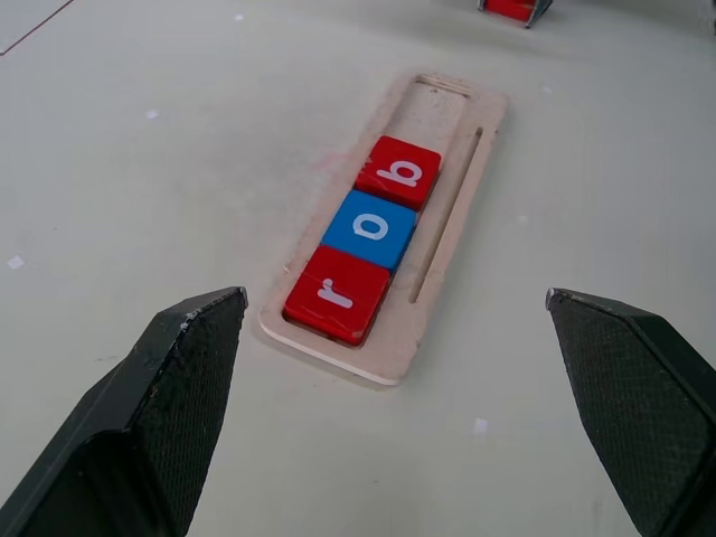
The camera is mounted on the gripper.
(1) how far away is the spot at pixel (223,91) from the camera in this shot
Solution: 231 mm
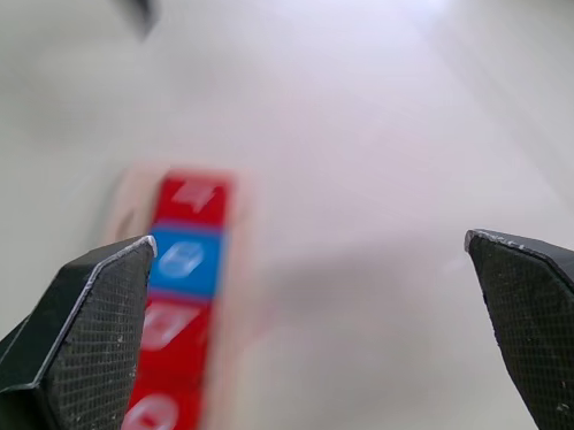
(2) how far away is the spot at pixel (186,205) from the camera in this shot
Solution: 191 mm
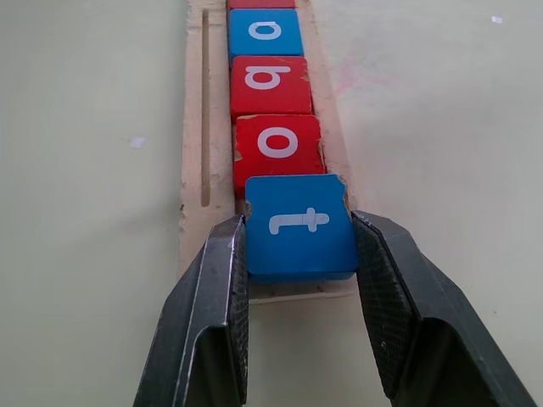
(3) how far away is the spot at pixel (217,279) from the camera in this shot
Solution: 67 mm
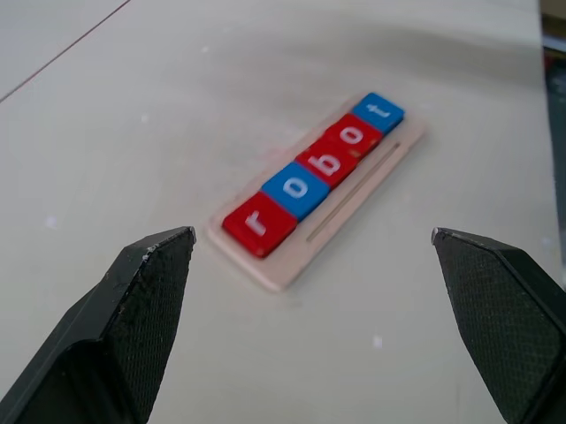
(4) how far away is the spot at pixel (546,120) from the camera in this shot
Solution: 277 mm
